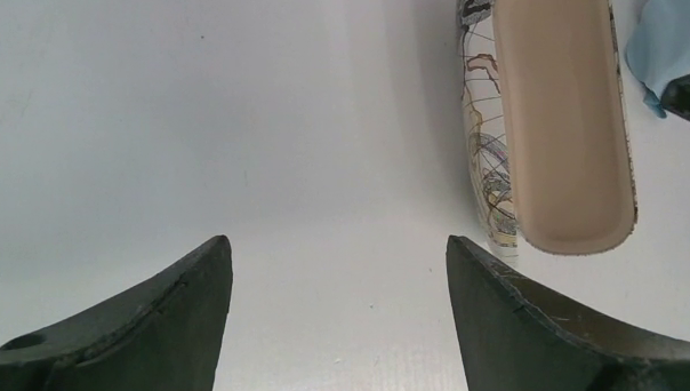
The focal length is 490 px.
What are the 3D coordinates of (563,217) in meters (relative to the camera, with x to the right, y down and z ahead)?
(0.115, 0.012, 0.259)

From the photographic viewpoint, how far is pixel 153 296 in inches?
3.81

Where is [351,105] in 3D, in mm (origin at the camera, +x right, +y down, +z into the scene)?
(3, -46, 252)

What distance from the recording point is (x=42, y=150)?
20.6cm

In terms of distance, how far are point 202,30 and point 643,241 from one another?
28.8 cm

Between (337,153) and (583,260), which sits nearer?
(337,153)

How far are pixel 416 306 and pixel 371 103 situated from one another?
0.108 metres

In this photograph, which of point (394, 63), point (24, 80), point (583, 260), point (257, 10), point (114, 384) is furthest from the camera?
point (583, 260)

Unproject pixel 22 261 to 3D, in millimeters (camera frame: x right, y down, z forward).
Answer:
(-132, 27, 201)

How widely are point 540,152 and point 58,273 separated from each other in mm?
240

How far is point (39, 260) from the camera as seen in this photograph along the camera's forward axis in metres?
0.203

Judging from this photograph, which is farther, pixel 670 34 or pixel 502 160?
pixel 670 34

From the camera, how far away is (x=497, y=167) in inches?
8.56

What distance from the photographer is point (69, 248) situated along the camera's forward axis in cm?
20.7

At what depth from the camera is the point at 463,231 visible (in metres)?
0.268

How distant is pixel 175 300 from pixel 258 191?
13.9cm

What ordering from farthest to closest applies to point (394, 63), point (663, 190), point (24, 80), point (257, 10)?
1. point (663, 190)
2. point (394, 63)
3. point (257, 10)
4. point (24, 80)

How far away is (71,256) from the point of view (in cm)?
20.7

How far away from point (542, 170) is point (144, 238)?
204 millimetres

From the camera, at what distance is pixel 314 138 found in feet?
0.803

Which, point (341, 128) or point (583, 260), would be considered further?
point (583, 260)

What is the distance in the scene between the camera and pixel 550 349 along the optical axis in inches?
2.97

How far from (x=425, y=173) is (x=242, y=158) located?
9.6 centimetres
